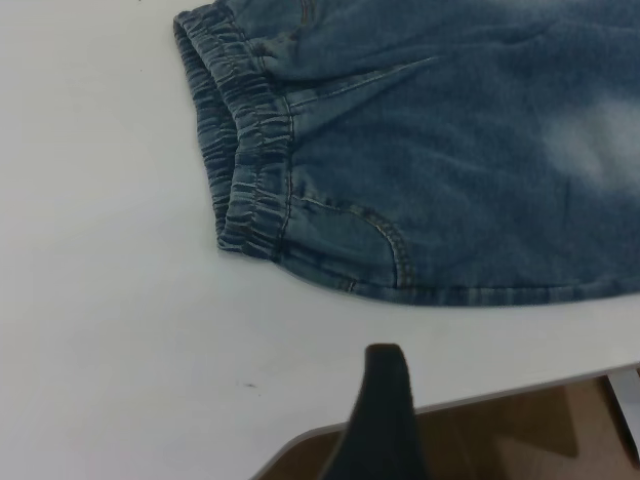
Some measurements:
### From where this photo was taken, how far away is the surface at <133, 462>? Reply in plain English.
371 mm, roughly.

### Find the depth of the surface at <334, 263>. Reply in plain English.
It's 432 mm away.

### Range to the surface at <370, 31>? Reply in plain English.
Looks like 505 mm.

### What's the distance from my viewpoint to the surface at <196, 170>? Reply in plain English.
Maybe 490 mm.

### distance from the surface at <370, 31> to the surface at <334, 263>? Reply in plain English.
About 199 mm apart.

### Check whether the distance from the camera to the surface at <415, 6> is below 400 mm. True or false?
false

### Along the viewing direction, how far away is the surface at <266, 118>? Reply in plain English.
Roughly 472 mm.

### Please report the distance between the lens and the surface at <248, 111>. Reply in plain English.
Approximately 477 mm.

